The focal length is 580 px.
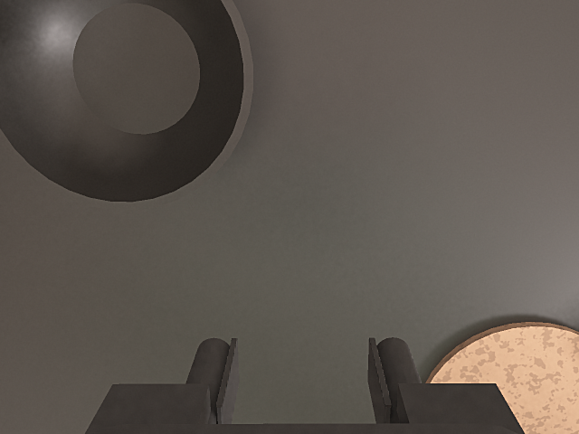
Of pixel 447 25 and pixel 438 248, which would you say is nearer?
pixel 447 25

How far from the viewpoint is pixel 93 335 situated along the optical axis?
24.3cm

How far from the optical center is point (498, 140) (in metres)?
0.215

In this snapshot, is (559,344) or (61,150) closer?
(61,150)

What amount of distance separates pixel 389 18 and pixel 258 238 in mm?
95

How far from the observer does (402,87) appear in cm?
21.1

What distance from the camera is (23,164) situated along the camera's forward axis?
0.190 m

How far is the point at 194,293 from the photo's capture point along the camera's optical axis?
23.6cm

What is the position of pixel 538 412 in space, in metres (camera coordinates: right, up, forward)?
(0.106, -0.083, 0.244)

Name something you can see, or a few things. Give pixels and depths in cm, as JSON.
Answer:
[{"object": "coaster", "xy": [545, 377], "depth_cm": 23.9}]

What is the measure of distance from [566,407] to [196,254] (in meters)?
0.168

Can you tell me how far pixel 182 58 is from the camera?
205mm

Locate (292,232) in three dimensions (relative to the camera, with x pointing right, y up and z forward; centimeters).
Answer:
(0.1, -0.6, 22.8)

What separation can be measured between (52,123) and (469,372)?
0.621 ft

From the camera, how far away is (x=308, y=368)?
245 millimetres

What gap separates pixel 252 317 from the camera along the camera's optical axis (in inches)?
9.40

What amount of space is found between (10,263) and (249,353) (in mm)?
104
